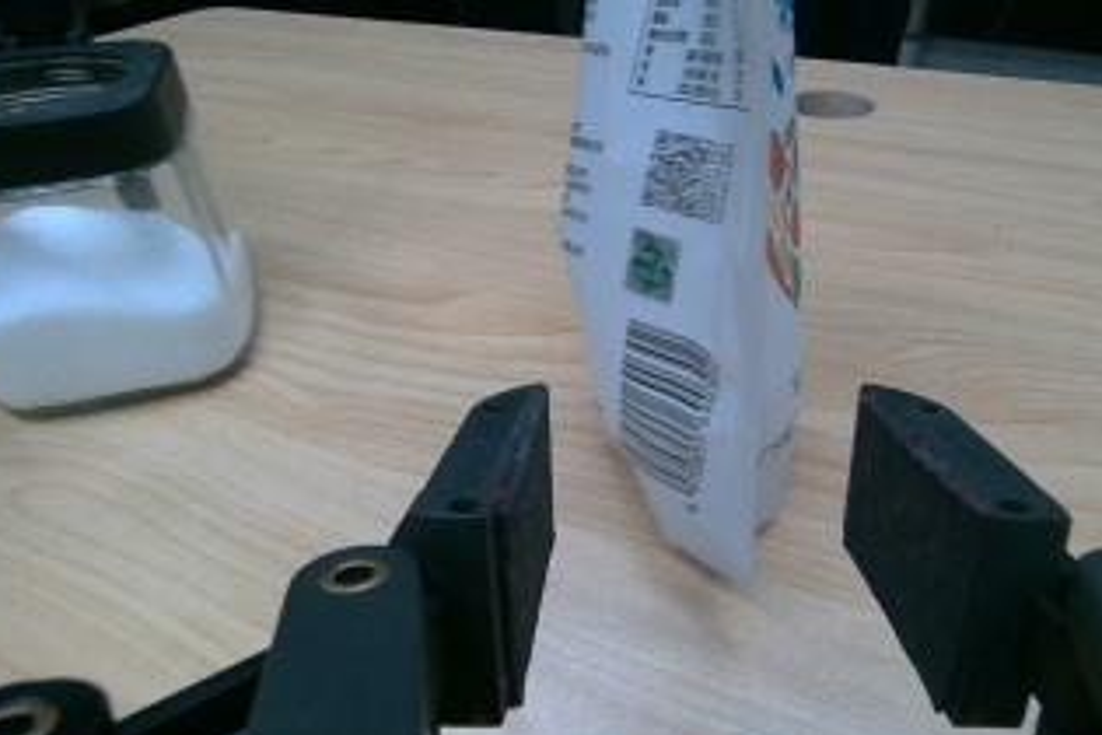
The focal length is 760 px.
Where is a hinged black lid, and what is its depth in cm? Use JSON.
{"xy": [54, 113], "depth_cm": 17.4}
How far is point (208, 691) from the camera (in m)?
0.067
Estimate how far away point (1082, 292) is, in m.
0.260
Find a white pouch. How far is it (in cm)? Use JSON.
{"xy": [683, 162], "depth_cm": 13.9}
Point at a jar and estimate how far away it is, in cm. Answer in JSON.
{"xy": [71, 250], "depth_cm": 19.4}
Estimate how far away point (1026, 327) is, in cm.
24.3
